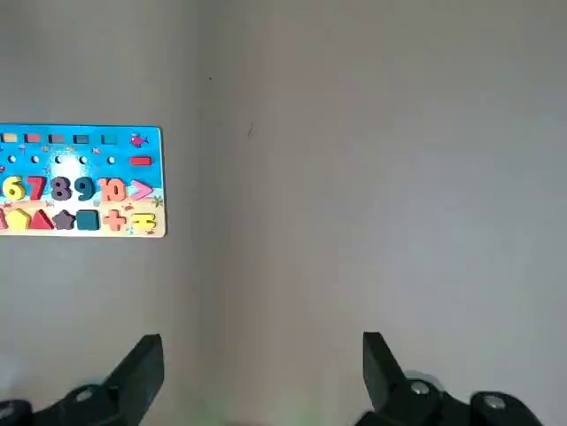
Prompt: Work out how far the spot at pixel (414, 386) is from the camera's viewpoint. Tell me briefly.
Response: Roughly 0.096 meters from the viewpoint.

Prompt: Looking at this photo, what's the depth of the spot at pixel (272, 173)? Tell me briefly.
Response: The spot at pixel (272, 173) sits about 0.552 meters away.

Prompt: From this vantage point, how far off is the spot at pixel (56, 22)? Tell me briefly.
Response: The depth is 0.506 meters.

